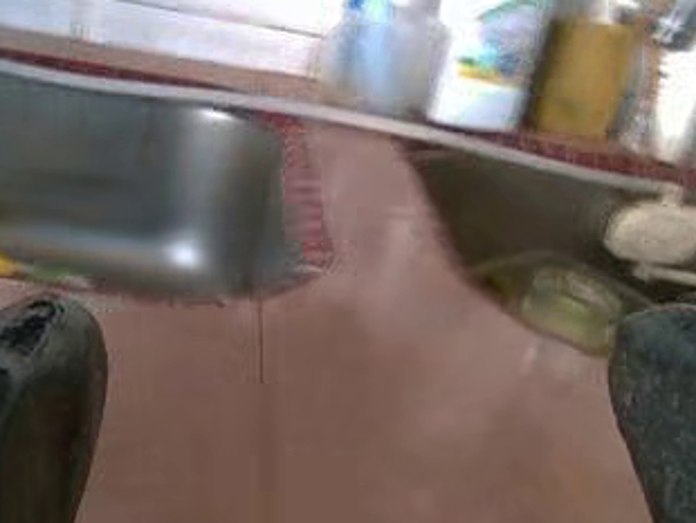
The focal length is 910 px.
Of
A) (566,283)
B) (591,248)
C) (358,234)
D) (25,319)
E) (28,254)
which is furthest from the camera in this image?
(591,248)

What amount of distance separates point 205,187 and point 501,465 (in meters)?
0.41

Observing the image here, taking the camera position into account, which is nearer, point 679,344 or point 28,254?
point 679,344

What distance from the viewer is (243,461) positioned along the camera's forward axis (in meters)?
0.29

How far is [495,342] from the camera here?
0.40 m

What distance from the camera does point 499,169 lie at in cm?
69.4

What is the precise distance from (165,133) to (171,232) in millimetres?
77

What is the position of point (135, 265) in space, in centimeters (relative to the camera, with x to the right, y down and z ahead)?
(-16.4, 0.3, 68.5)

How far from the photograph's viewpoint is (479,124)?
70.2 cm

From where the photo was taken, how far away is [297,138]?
24.07 inches

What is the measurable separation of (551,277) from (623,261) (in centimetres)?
23.4

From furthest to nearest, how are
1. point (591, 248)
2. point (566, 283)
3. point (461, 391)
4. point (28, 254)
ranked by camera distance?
point (591, 248), point (28, 254), point (566, 283), point (461, 391)

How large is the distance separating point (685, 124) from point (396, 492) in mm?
549

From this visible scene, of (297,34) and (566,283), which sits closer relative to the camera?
(566,283)

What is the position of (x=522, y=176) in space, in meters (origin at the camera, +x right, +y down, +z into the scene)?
(0.132, -0.066, 0.701)

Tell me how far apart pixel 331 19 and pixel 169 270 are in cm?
24.2

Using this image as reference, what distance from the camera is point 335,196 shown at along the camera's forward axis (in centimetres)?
52.7

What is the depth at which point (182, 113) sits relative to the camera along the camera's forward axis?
650mm

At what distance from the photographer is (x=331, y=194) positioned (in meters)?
0.53

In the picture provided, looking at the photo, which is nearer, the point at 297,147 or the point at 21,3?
the point at 297,147

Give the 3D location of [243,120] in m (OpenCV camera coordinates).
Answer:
(-0.076, -0.102, 0.645)

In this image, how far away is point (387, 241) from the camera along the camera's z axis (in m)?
0.48

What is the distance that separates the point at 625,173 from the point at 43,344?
2.243ft
